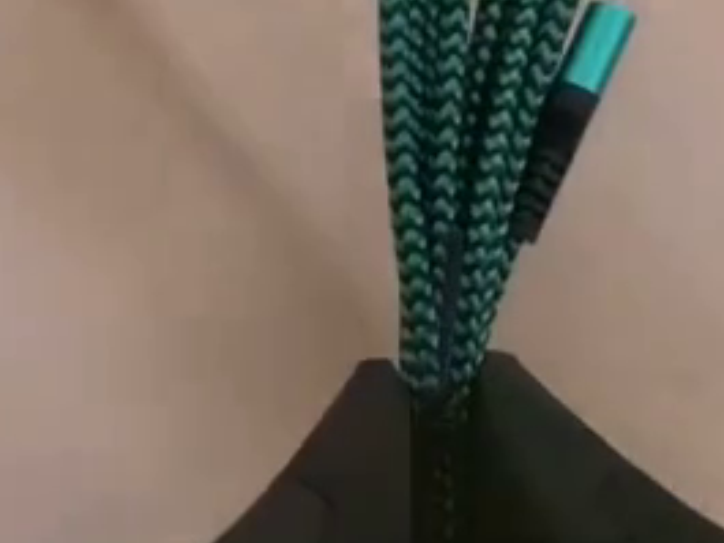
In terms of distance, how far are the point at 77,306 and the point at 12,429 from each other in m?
0.024

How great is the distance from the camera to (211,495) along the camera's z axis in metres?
0.146

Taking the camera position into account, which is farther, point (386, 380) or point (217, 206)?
point (217, 206)

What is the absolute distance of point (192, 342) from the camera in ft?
0.477

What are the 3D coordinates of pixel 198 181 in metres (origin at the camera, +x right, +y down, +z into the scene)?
(-0.027, -0.015, 0.144)

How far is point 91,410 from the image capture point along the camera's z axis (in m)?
0.147

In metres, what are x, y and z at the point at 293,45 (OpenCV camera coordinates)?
(-0.011, -0.037, 0.143)

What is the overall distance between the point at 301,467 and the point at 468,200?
4.0 centimetres

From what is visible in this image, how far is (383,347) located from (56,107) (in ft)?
0.221

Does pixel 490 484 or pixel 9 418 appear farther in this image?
pixel 9 418

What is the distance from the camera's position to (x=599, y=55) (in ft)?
0.357

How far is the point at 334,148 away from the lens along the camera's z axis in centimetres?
14.3

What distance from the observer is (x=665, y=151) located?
5.50 inches

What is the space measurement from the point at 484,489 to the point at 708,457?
76 millimetres

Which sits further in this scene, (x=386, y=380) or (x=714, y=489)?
(x=714, y=489)

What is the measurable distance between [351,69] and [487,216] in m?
0.051

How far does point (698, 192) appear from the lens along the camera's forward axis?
14.0 centimetres

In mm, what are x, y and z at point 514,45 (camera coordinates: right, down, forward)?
(18, -26, 103)

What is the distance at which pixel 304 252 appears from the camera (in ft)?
0.471

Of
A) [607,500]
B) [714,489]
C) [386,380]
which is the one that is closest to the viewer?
[607,500]

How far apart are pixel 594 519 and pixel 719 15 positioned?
10.0cm

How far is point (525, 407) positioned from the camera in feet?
0.298

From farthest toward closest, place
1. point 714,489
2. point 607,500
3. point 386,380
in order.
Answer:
point 714,489, point 386,380, point 607,500
